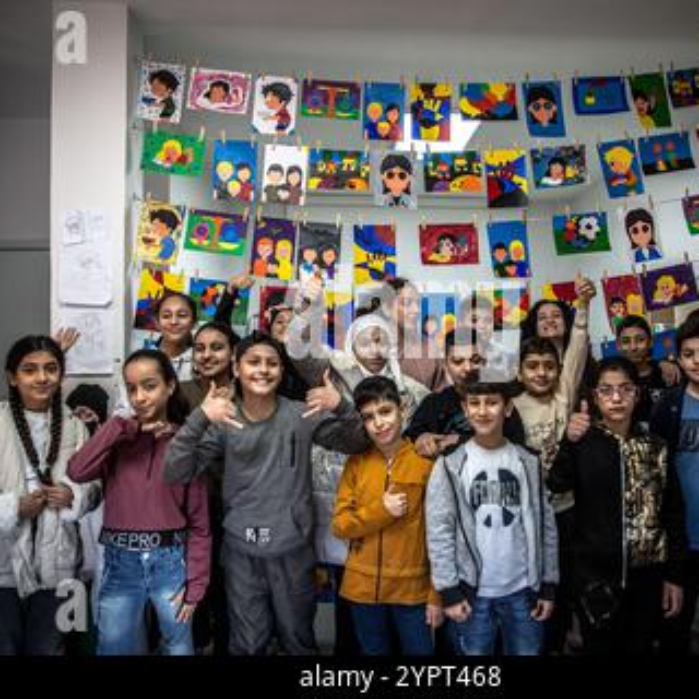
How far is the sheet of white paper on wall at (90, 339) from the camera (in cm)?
292.6
